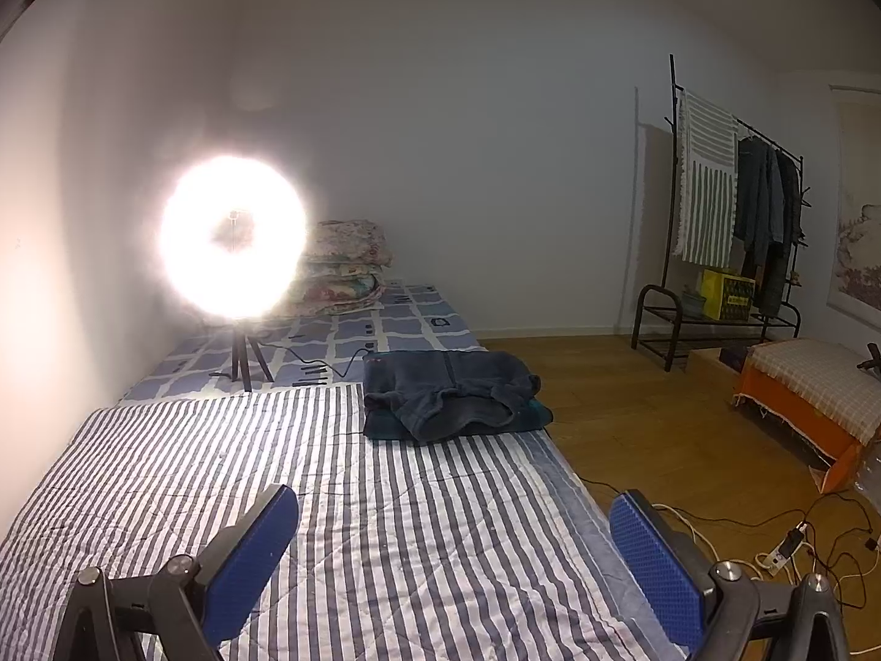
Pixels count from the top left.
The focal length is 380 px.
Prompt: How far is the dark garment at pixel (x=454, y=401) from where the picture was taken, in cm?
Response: Approximately 68.9 centimeters.

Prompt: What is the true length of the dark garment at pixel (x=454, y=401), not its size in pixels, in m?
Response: About 0.312 meters.

